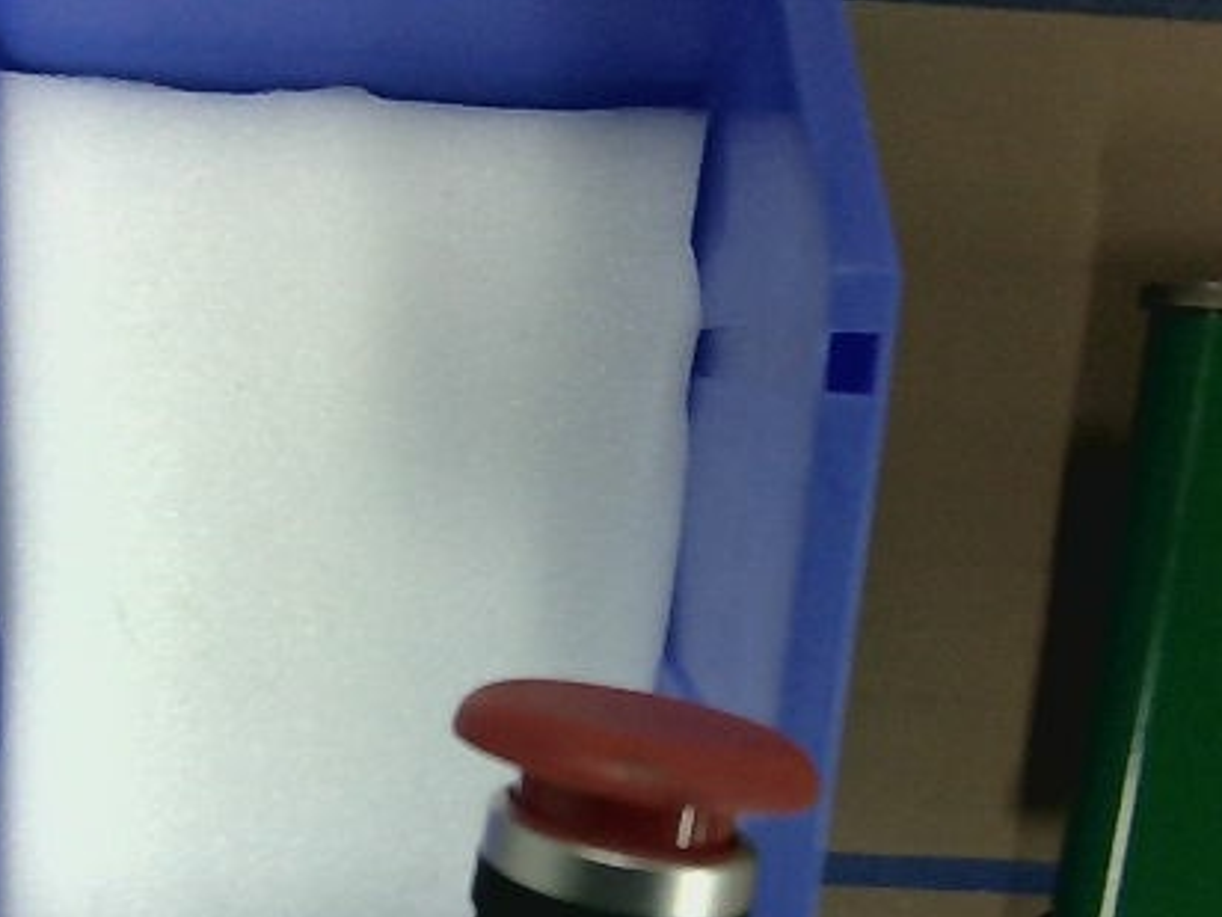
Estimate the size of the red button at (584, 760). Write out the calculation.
Actual size ≈ 3.9 cm
Edges: (458, 731), (799, 811)
Size in pixels = sqrt((799 - 458)^2 + (811 - 731)^2) = 350 px
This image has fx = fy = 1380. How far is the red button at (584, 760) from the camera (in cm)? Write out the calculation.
Distance = focal length * actual size / size in pixels = 1380 * 3.9 / 350 = 15.4 cm
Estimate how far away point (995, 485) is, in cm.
37.7
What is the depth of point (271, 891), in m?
0.35
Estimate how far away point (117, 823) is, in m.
0.35
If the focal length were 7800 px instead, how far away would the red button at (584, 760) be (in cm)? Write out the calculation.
Distance = focal length * actual size / size in pixels = 7800 * 3.9 / 350 = 86.9 cm
